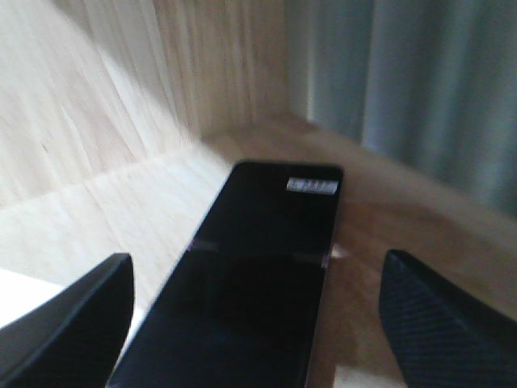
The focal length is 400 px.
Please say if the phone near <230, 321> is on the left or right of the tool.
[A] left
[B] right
A
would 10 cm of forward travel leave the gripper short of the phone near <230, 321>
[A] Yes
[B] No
B
